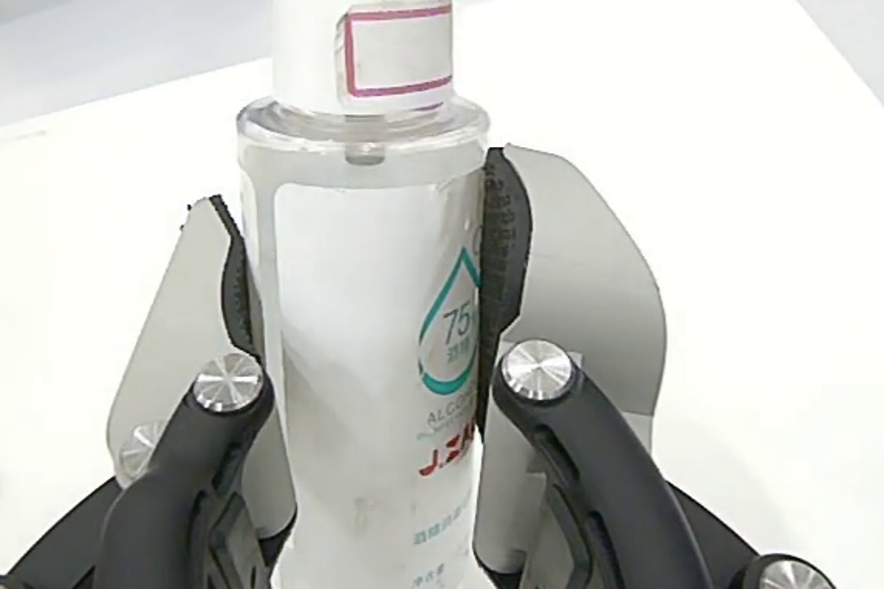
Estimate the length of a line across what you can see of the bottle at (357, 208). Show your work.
Physical span: about 3.3 cm
Opposite edges: (243, 208), (480, 208)
Span in the image = 480 - 243 = 237 px
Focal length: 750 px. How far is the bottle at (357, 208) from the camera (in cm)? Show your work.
Distance from the camera = focal length * physical span / span in the image = 750 * 3.3 / 237 = 10.4 cm
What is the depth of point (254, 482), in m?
0.086
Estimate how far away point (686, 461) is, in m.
0.169
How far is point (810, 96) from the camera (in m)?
0.246
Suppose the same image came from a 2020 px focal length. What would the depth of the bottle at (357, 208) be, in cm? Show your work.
Distance from the camera = focal length * physical span / span in the image = 2020 * 3.3 / 237 = 28.1 cm
